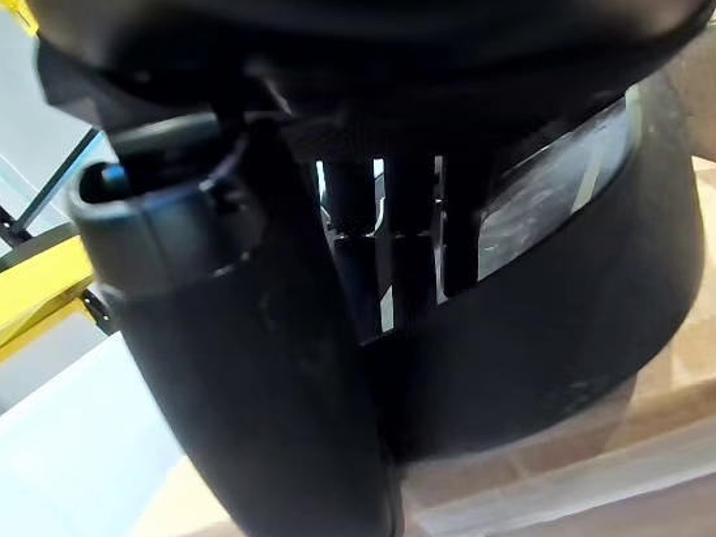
* **camera-to-point at (295, 374) distance:** 6.3 centimeters
* **farther object (the point at (702, 442) | the point at (12, 486)):** the point at (12, 486)
* **estimated 3D distance, the point at (285, 446) to the point at (361, 144):** 5.2 centimeters
* **viewer distance to the point at (106, 426):** 25.2 centimeters
* **the point at (167, 376) camera distance:** 6.1 centimeters
* **depth at the point at (285, 446):** 6.6 centimeters
* **the point at (361, 144) z distance from camera:** 6.5 centimeters
